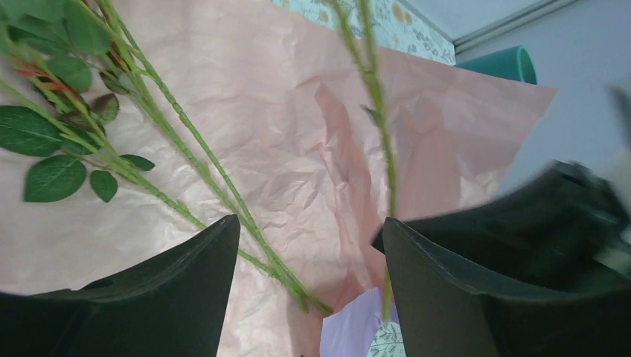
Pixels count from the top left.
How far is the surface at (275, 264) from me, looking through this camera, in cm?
34.0 cm
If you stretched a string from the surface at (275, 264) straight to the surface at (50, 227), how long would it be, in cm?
19.4 cm
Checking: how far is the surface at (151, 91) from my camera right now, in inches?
11.4 in
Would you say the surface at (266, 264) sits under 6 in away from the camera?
no
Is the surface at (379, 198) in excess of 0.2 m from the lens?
yes
